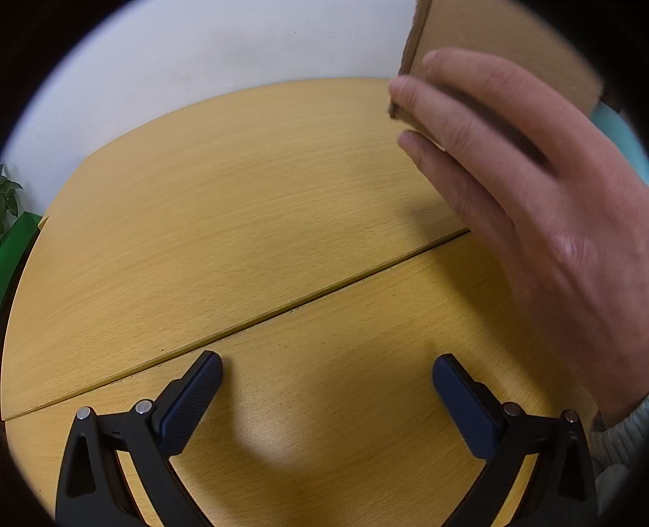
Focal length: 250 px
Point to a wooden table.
(227,194)
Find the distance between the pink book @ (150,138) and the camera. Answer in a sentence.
The camera can't see the pink book from here.
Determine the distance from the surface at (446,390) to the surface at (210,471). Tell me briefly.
roughly 109 mm
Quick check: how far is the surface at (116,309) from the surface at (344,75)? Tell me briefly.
954 mm or so.
